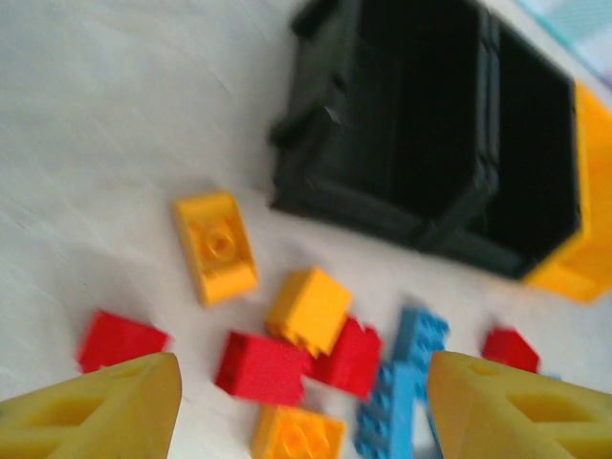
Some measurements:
Range to the spot at (472, 337), in inches?
12.8
the depth at the red brick near (262, 369), in inches?
7.6
What's the distance to the orange brick near (298, 435) from the camera position, in inches?
8.2
Which has the larger distance to the camera, the spot at (268, 293) or the spot at (105, 363)?
spot at (268, 293)
